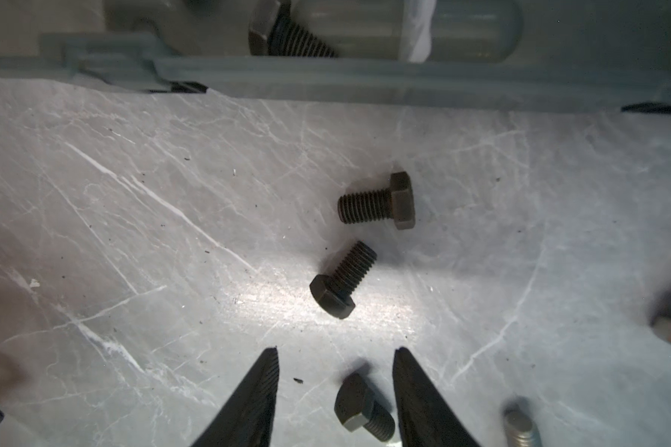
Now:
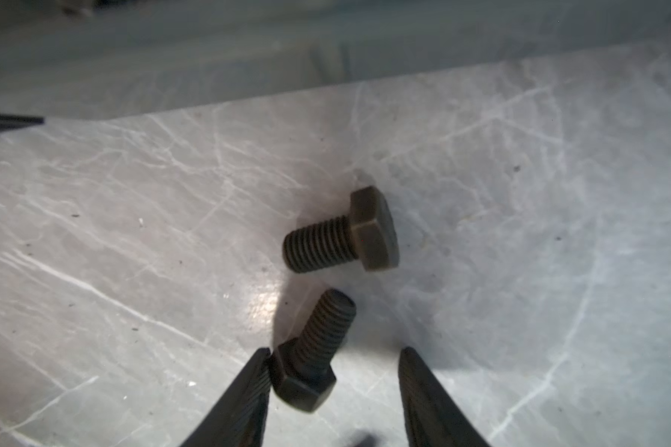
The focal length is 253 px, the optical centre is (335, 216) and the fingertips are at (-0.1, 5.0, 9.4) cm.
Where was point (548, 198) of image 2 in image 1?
[515, 203]
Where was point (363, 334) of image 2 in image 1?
[376, 280]
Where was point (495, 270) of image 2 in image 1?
[475, 247]
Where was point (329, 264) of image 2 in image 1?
[369, 219]
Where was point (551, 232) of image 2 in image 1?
[515, 226]
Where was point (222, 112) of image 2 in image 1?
[311, 107]
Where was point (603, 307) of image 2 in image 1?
[543, 285]
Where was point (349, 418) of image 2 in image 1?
[354, 347]
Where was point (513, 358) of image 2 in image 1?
[479, 314]
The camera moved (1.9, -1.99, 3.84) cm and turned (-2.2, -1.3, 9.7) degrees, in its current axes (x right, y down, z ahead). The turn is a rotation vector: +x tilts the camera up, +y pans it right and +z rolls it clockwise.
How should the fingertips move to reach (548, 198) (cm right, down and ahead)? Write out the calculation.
In image 1: (515, 203)
Lens distortion: small
Corrected for the turn = (515, 203) rotated by (2.2, 1.3, -9.7) degrees = (519, 162)
Disparity in y = 162 - 198 = -36 px
Pixels from centre = 162 - 216 = -54 px
Depth = (focal length * move down - pixels from centre * move ahead) / disparity = (253 * (-1.99) - (-54) * 3.84) / (-36) = (-503.47 - (-207.36)) / (-36) = -296.11 / (-36) = 8.2 cm
Right of the camera = (x - centre x) * depth / focal length = (548 - 335) * 8.2 / 253 = 6.9 cm
Down from the camera = (y - centre y) * depth / focal length = (198 - 216) * 8.2 / 253 = -0.6 cm
Offset = (right, down, depth) - fingertips = (6.9, -0.6, 8.2) - (-0.1, 5.0, 9.4) = (7.0, -5.6, -1.2) cm
Between the fingers? no
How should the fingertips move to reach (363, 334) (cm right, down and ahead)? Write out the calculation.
In image 1: (376, 280)
Lens distortion: small
Corrected for the turn = (376, 280) rotated by (2.2, 1.3, -9.7) degrees = (391, 262)
Disparity in y = 262 - 334 = -72 px
Pixels from centre = 262 - 216 = 46 px
Depth = (focal length * move down - pixels from centre * move ahead) / disparity = (253 * (-1.99) - 46 * 3.84) / (-72) = (-503.47 - 176.64) / (-72) = -680.11 / (-72) = 9.4 cm
Right of the camera ≈ 1.1 cm
Down from the camera ≈ 4.1 cm
Offset = (right, down, depth) - fingertips = (1.1, 4.1, 9.4) - (-0.1, 5.0, 9.4) = (1.2, -0.9, 0.0) cm
Between the fingers? yes
